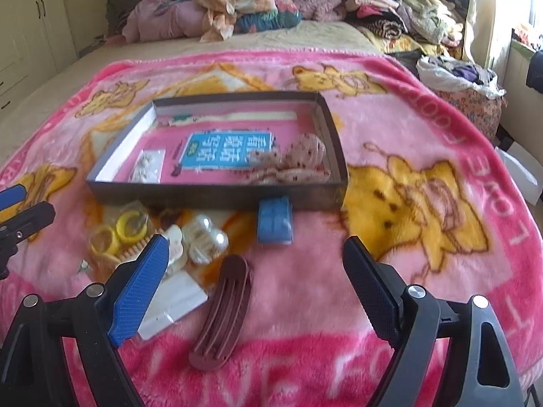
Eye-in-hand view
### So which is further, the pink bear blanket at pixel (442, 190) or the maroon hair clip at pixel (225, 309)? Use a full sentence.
Measured from the camera, the farther of the pink bear blanket at pixel (442, 190) and the maroon hair clip at pixel (225, 309) is the pink bear blanket.

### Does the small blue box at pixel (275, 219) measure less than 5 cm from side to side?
Yes

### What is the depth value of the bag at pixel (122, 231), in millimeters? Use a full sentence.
The camera sees the bag at pixel (122, 231) at a depth of 238 mm.

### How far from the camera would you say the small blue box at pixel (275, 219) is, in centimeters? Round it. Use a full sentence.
From the lens, the small blue box at pixel (275, 219) is about 22 cm away.

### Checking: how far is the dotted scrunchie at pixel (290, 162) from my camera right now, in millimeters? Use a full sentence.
From the viewpoint of this photo, the dotted scrunchie at pixel (290, 162) is 279 mm away.

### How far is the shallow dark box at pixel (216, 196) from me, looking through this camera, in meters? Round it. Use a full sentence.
The z-distance from the camera to the shallow dark box at pixel (216, 196) is 0.25 m.

